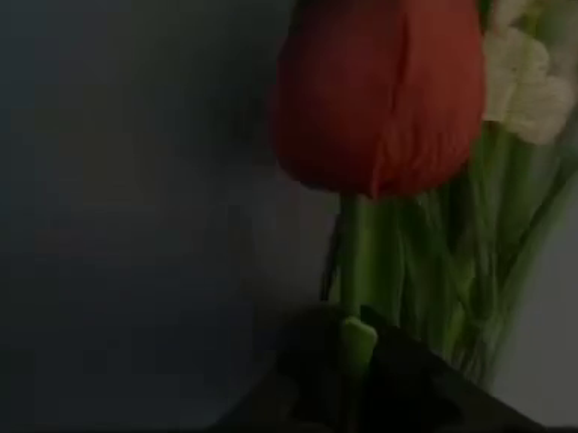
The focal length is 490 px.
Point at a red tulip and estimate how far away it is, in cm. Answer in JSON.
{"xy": [379, 74], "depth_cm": 7.4}
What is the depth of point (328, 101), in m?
0.075
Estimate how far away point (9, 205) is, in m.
0.077
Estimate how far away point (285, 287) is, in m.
0.113
